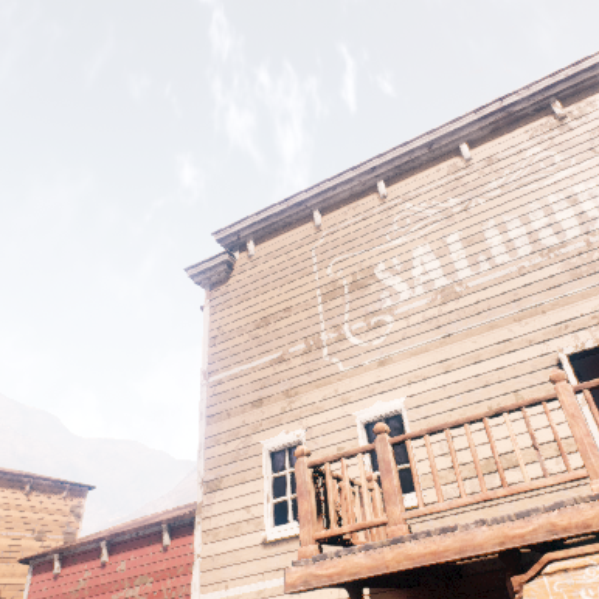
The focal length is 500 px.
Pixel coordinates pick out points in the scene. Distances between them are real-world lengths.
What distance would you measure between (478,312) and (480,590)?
4163mm

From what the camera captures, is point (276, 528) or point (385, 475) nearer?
point (385, 475)

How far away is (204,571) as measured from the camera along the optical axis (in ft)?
31.0

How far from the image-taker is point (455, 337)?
868cm

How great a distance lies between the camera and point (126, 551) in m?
14.3

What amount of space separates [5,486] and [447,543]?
22367 millimetres

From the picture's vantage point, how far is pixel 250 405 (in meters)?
10.5

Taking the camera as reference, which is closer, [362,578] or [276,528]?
[362,578]

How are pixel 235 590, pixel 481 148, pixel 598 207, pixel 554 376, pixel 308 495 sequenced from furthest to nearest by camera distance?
pixel 481 148
pixel 235 590
pixel 598 207
pixel 308 495
pixel 554 376

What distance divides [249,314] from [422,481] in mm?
5412

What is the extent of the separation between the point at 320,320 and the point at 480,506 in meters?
4.61

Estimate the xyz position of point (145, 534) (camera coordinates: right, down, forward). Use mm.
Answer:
(-4008, 6169, 14236)

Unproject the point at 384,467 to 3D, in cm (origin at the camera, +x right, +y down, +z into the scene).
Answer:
(89, 171, 518)

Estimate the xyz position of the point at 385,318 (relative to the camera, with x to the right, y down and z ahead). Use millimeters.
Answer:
(1703, 358, 9611)

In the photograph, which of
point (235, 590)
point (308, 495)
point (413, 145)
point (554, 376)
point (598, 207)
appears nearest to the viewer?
point (554, 376)

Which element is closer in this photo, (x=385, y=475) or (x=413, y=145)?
(x=385, y=475)

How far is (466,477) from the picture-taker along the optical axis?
7649mm

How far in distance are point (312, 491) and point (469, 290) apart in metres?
4.96

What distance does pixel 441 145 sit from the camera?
10484 millimetres

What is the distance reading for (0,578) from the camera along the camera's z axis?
20.8m

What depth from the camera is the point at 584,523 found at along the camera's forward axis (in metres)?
3.96

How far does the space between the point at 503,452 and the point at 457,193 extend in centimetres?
517

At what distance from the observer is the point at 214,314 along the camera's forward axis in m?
12.2
